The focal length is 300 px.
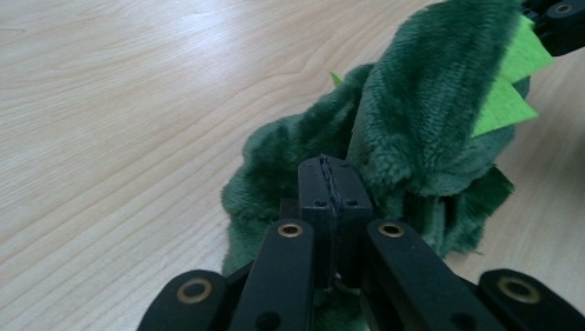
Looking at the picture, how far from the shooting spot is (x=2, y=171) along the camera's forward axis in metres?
0.168

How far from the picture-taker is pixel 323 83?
0.238m

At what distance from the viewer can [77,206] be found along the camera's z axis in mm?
164

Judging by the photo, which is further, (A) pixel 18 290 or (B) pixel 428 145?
(A) pixel 18 290

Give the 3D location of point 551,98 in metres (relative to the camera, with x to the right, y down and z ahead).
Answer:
(0.232, -0.060, 0.266)

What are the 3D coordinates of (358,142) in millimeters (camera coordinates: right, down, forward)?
(22, -8, 101)

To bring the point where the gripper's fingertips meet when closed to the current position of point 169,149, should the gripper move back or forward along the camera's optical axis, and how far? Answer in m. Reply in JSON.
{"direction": "forward", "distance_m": 0.076}

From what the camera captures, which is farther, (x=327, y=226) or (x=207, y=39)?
(x=207, y=39)

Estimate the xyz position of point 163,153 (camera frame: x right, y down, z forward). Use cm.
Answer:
(-8.1, -0.8, 18.7)

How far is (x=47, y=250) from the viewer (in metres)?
0.151

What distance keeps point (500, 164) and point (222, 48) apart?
0.232 metres

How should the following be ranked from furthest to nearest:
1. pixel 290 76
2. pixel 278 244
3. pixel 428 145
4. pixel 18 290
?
pixel 290 76
pixel 18 290
pixel 428 145
pixel 278 244

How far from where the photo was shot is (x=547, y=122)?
0.822ft

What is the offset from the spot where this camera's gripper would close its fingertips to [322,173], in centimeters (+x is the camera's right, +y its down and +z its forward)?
(0.0, -0.5, -1.6)

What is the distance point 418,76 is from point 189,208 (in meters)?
0.135

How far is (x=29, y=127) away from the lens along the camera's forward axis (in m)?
0.184

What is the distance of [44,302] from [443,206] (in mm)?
196

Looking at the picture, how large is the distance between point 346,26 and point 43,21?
251mm

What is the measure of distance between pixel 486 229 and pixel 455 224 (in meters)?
0.063

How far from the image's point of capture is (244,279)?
0.068m

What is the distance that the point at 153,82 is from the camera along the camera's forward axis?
0.216 meters

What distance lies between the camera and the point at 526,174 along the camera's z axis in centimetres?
21.9

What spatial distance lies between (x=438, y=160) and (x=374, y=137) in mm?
20

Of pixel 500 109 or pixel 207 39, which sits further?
pixel 207 39

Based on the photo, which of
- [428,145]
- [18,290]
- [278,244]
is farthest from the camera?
[18,290]

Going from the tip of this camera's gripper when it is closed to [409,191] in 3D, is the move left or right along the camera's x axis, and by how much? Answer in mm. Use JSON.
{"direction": "right", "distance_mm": 28}

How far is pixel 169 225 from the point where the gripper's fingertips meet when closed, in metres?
0.097
